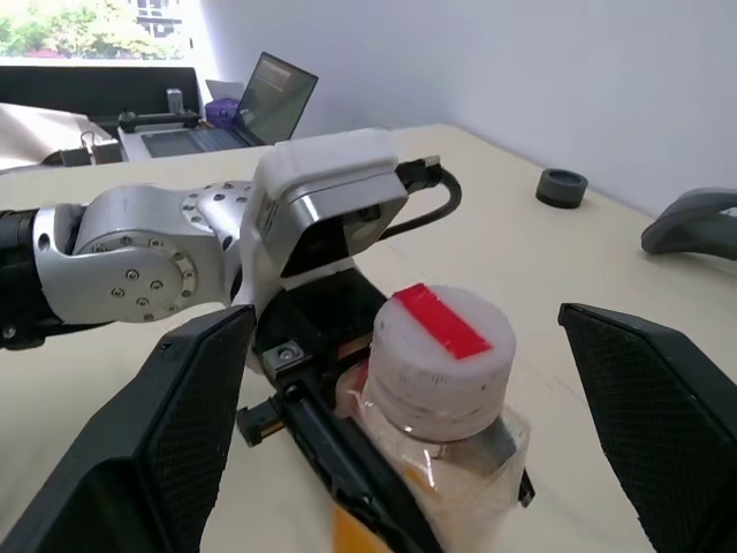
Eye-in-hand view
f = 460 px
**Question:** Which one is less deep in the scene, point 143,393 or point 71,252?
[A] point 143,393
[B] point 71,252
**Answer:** A

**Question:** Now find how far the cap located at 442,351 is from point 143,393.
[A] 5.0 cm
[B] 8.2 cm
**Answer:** B

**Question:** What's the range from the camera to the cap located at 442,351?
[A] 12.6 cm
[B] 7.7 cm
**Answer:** A

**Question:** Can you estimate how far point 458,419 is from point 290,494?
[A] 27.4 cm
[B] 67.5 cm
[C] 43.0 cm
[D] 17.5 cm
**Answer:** D

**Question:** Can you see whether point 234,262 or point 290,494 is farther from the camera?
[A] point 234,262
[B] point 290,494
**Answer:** B

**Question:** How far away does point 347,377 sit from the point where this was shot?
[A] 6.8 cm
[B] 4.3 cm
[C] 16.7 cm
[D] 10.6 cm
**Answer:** C

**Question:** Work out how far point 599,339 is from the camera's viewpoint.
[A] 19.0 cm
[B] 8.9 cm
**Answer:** B

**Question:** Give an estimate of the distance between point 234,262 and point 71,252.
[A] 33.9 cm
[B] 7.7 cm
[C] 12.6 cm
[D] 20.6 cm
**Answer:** B

